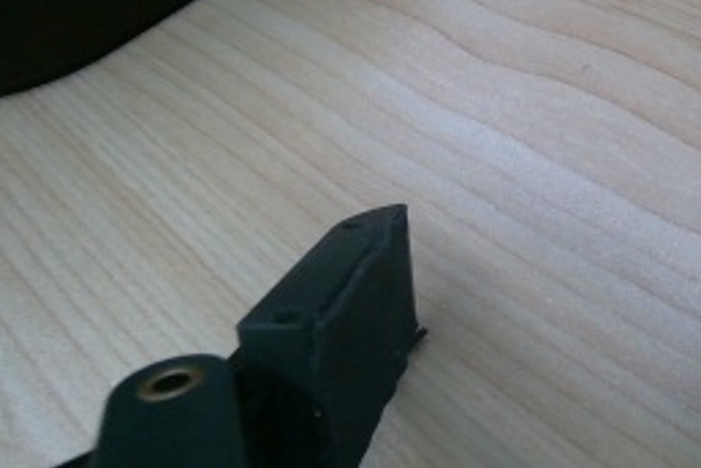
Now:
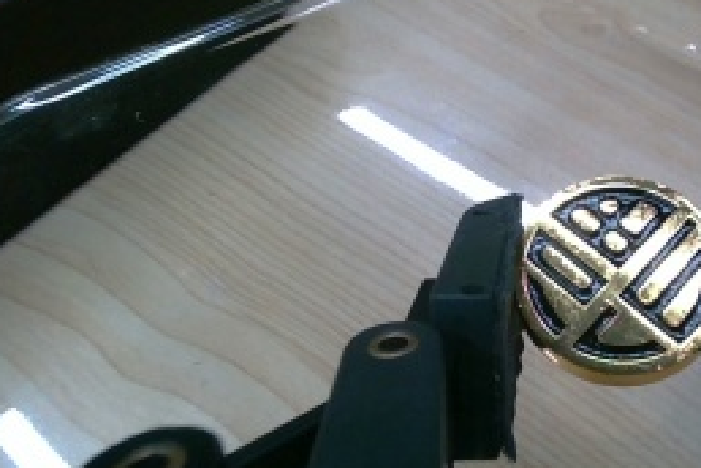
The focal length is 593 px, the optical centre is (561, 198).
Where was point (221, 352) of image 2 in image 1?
[597, 42]
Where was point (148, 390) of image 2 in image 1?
[515, 76]
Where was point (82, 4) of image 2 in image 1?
out of view
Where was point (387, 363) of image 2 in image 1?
on the gripper
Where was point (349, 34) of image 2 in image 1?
out of view
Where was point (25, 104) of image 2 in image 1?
out of view
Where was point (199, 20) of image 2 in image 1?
out of view
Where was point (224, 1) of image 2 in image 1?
out of view
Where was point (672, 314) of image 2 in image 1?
out of view
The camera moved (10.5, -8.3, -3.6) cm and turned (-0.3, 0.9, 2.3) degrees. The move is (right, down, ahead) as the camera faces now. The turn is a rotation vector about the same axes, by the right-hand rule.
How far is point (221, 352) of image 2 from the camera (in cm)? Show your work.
In image 1: (597, 42)
Lens distortion: small
With the camera's turn undone = (597, 42) rotated by (0.3, -0.9, -2.3) degrees = (581, 38)
Parallax in x = 581 - 221 = 360 px
Pixels from centre = 581 - 561 = 20 px
Depth = (focal length × move right - pixels from centre × move ahead) / parallax = (593 × 10.5 - 20 × (-3.6)) / 360 = (6226.5 - (-72)) / 360 = 6298.5 / 360 = 17.5 cm
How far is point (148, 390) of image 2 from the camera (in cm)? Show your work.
In image 1: (515, 76)
Lens distortion: small
With the camera's turn undone = (515, 76) rotated by (0.3, -0.9, -2.3) degrees = (501, 75)
Parallax in x = 501 - 148 = 353 px
Pixels from centre = 501 - 561 = -60 px
Depth = (focal length × move right - pixels from centre × move ahead) / parallax = (593 × 10.5 - (-60) × (-3.6)) / 353 = (6226.5 - 216) / 353 = 6010.5 / 353 = 17.0 cm
